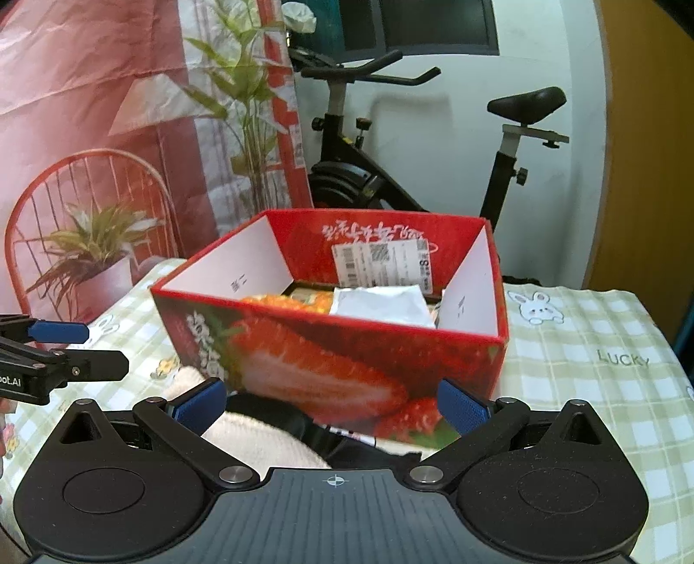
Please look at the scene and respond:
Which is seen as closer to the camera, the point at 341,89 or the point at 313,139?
the point at 341,89

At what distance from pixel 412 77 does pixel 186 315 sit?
4.008ft

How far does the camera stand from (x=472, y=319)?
24.7 centimetres

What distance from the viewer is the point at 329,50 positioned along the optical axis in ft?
3.97

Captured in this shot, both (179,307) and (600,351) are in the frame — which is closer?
(179,307)

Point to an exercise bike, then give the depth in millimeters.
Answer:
(345, 149), 1021 millimeters

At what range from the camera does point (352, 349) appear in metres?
0.21

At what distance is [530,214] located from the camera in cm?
103.9

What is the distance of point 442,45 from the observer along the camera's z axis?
937 mm

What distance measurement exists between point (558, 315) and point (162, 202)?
0.79m

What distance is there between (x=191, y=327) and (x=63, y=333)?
12.1 centimetres

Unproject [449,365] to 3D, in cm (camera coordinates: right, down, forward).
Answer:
(7.3, 3.8, 19.2)

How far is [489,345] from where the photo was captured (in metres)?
0.17

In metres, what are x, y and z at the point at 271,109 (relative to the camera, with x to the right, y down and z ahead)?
(-0.180, -0.573, 0.822)

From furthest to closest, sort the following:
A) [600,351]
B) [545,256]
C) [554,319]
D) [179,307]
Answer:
[545,256] > [554,319] > [600,351] > [179,307]

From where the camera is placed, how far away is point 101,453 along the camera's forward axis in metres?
0.05

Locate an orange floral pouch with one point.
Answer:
(282, 302)

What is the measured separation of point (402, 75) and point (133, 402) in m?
1.32

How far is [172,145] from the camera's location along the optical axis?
0.61 meters
